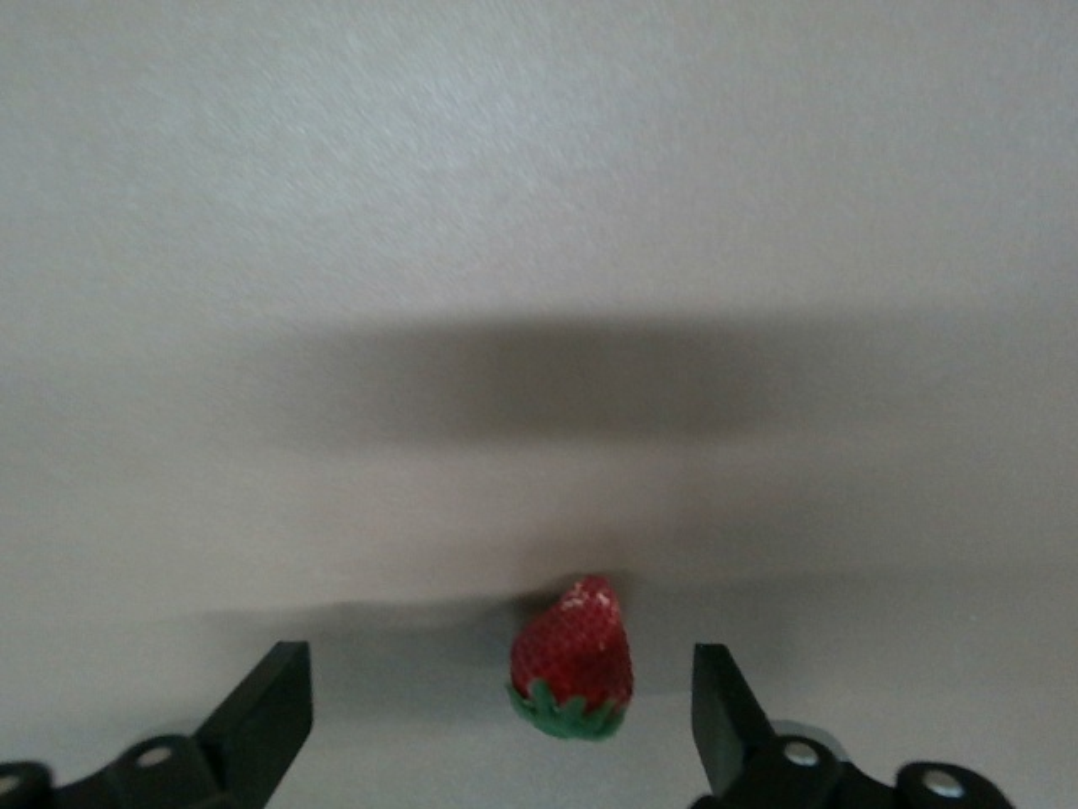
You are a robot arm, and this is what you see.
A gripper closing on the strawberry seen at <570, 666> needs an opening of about 1.1 inches.
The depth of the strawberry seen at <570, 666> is 5.9 inches.
